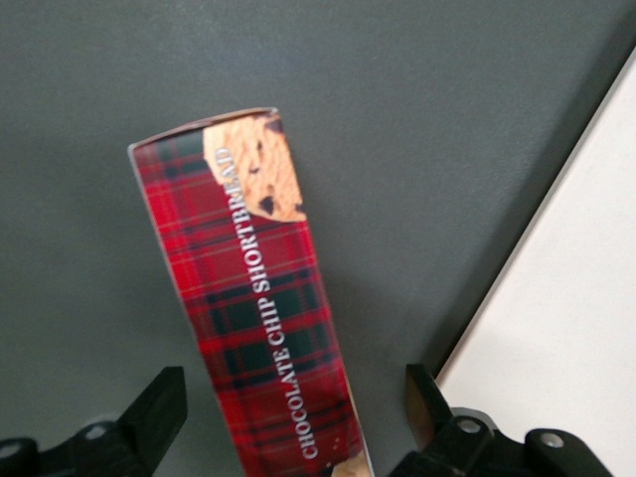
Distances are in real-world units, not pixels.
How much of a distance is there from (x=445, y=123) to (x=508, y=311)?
0.103 m

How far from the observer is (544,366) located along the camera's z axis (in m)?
0.211

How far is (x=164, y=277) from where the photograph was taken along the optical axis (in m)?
0.185

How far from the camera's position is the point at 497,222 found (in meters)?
0.196

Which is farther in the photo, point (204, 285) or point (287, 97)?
point (287, 97)

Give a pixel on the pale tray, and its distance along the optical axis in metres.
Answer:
(556, 328), 0.208 metres

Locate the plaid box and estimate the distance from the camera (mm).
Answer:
(260, 298), 103 mm

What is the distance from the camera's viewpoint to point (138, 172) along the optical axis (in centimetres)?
9.5

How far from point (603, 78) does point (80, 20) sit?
0.241 meters

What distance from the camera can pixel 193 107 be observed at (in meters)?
0.172

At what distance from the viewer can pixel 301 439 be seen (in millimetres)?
113

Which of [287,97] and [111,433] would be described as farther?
[287,97]

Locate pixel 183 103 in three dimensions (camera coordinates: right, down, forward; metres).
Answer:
(-0.061, -0.062, 0.171)

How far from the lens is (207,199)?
9.7 centimetres

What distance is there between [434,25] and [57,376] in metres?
0.246

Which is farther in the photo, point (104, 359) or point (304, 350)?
point (104, 359)

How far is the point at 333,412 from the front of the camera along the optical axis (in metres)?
0.113

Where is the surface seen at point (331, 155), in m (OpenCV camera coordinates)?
(0.005, -0.042, 0.182)

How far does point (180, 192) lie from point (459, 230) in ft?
0.474
